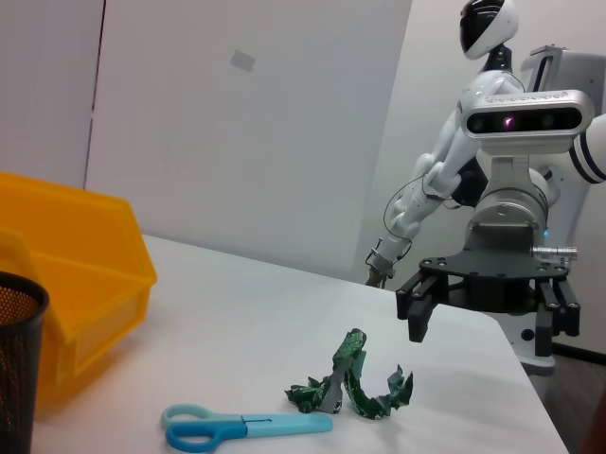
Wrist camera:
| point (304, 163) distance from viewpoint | 0.80 m |
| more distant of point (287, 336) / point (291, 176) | point (291, 176) |
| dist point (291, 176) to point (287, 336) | 0.29 m |
